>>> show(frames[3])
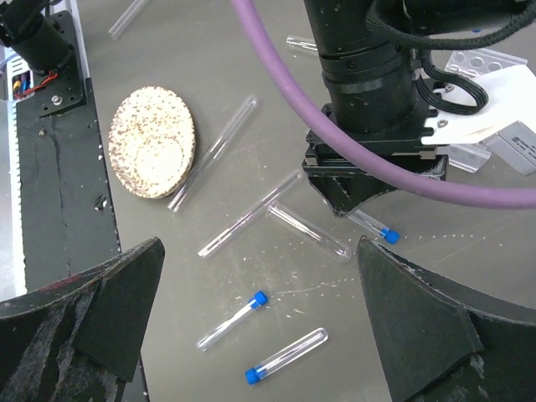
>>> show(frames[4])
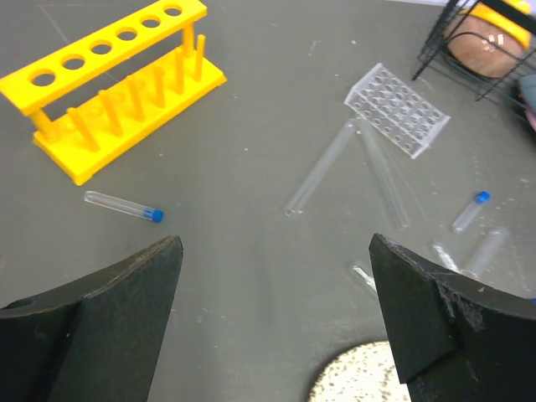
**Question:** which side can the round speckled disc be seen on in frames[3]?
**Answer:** Left

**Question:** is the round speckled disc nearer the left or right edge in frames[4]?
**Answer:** Right

